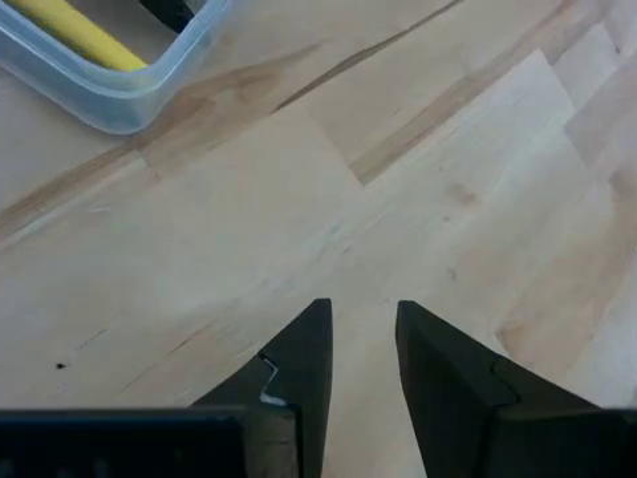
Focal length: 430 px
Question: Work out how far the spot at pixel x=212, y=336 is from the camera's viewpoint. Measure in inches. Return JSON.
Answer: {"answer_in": 5.5}

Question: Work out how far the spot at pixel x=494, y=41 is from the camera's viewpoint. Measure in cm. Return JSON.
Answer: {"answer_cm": 22.7}

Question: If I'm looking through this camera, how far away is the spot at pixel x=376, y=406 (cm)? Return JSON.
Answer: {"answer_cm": 16.0}

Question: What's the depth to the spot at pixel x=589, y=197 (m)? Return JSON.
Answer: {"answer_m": 0.239}

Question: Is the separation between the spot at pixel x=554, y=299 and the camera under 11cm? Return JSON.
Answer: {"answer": false}

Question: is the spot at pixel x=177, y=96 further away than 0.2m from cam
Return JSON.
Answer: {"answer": false}

